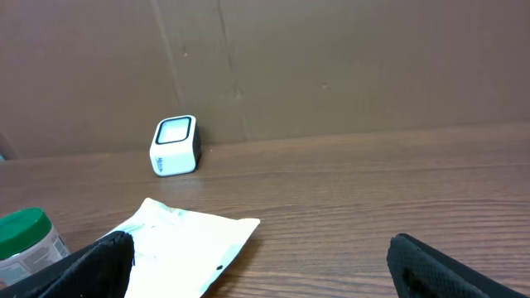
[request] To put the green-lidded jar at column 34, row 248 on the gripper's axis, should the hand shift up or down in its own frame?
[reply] down
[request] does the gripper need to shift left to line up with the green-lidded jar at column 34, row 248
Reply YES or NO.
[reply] YES
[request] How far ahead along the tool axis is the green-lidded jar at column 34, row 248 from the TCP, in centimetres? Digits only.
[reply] 16.6
